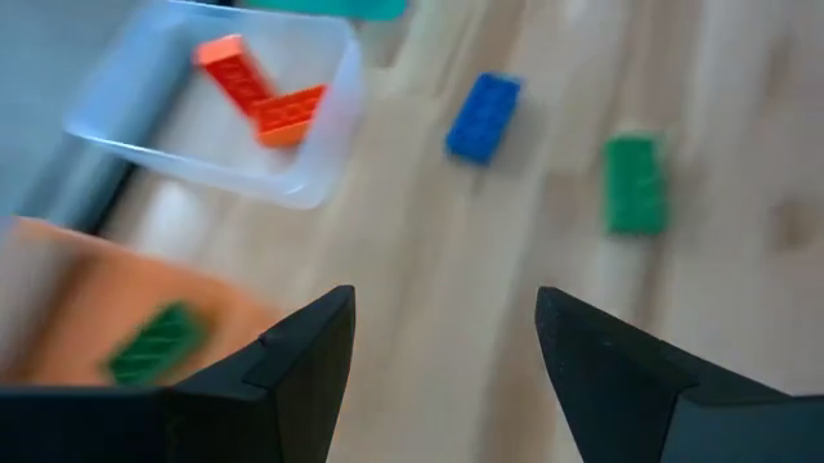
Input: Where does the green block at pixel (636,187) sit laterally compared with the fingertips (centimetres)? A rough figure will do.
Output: right: 13 cm
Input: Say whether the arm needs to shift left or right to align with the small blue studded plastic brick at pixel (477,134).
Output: right
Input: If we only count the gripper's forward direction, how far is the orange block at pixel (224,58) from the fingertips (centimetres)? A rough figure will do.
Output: 22 cm
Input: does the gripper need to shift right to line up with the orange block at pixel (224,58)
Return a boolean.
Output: false
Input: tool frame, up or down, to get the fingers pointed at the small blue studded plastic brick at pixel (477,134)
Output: up
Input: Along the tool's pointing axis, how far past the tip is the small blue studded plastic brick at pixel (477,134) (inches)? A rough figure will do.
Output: 8 in
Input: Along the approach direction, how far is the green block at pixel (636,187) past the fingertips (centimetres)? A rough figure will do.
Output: 15 cm
